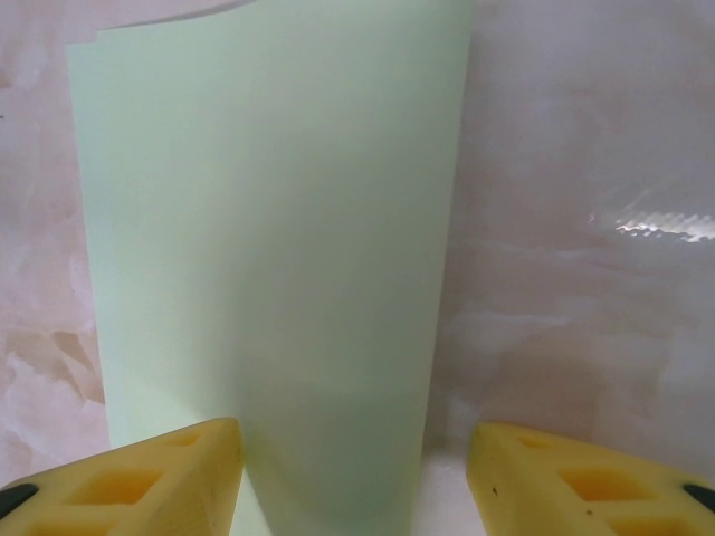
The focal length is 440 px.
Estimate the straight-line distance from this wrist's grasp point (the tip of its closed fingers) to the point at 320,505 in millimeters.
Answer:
23

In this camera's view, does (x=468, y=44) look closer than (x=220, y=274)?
Yes

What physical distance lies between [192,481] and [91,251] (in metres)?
0.067

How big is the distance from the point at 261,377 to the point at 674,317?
8.1 centimetres

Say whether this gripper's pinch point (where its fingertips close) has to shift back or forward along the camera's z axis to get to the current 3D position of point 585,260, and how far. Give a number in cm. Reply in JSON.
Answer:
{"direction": "back", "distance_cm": 1.9}

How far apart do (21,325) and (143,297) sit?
4.5 cm

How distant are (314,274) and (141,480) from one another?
4.7 centimetres

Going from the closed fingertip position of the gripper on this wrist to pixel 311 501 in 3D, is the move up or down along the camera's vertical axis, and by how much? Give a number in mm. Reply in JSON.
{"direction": "down", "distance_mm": 18}

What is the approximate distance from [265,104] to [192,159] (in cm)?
2.0

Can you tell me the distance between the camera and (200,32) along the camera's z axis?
86 mm

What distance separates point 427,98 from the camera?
76mm

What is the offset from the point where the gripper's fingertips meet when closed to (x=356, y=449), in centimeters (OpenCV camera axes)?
(-0.1, 0.3, 0.2)

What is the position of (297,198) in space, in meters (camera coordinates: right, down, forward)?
(-0.012, -0.015, 0.087)

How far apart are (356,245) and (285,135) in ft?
0.083

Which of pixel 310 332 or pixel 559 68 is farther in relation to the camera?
pixel 310 332

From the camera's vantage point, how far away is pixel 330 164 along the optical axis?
0.274ft

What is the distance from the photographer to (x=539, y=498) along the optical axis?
0.063 m

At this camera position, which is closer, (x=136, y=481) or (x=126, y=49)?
(x=136, y=481)

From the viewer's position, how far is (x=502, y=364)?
8.3cm

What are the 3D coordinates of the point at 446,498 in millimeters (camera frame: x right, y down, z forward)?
(19, 48, 93)

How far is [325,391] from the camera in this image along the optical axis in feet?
0.311

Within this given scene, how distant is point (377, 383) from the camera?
0.298 ft

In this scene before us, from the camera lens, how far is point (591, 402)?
80 millimetres

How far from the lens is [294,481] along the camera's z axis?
0.337 ft

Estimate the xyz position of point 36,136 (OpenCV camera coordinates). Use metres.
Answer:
(-0.077, -0.032, 0.104)
